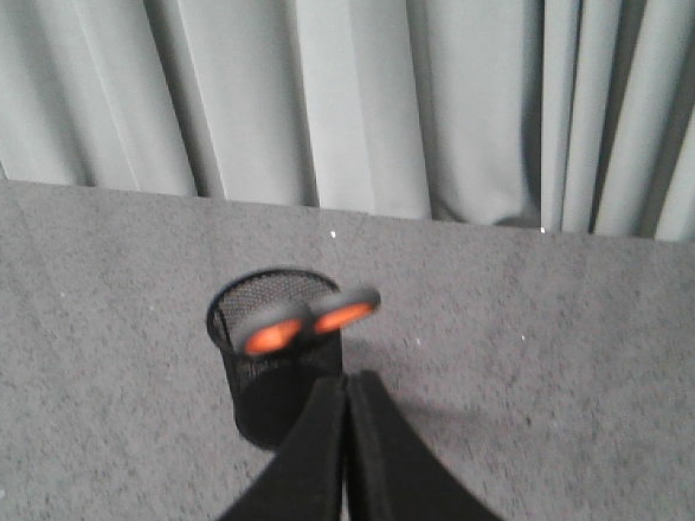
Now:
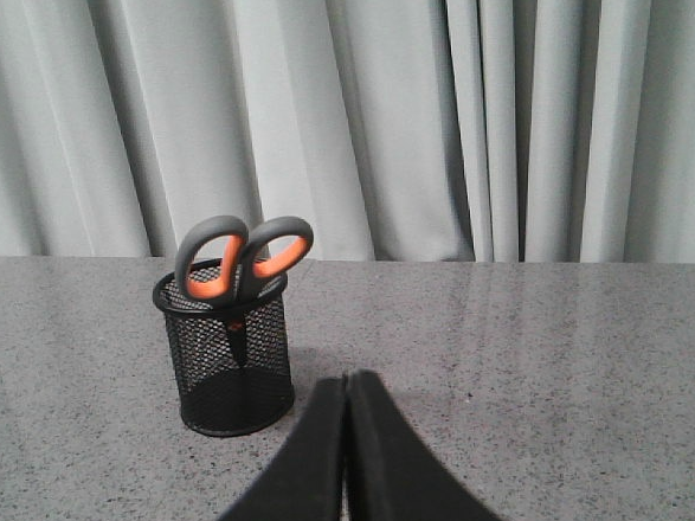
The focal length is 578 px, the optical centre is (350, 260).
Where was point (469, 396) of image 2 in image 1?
[527, 421]
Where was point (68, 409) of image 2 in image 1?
[125, 399]
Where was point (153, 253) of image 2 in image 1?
[198, 191]
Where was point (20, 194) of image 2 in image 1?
[60, 122]
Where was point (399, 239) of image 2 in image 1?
[459, 193]
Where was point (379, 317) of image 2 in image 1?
[434, 303]
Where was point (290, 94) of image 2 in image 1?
[348, 37]
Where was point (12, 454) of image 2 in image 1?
[76, 454]
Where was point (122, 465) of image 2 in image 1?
[181, 479]
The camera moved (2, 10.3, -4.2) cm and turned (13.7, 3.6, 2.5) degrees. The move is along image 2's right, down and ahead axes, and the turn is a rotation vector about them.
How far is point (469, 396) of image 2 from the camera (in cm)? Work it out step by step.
Same point in image 1: (527, 421)
Lens distortion: small
With the camera's turn undone = (527, 421) rotated by (-13.7, -3.6, -2.5) degrees = (514, 571)
Disparity in y = 571 − 396 = 175 px
Pixels from centre = 571 − 260 = 311 px
Depth = (focal length × move down − pixels from centre × move ahead) / disparity = (578 × 10.3 − 311 × (-4.2)) / 175 = (5953.4 − (-1306.2)) / 175 = 7259.6 / 175 = 41.5 cm
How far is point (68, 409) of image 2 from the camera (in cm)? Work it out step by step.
Same point in image 1: (125, 399)
Lens distortion: small
With the camera's turn undone = (125, 399) rotated by (-13.7, -3.6, -2.5) degrees = (68, 576)
Disparity in y = 576 − 409 = 167 px
Pixels from centre = 576 − 260 = 316 px
Depth = (focal length × move down − pixels from centre × move ahead) / disparity = (578 × 10.3 − 316 × (-4.2)) / 167 = (5953.4 − (-1327.2)) / 167 = 7280.6 / 167 = 43.6 cm
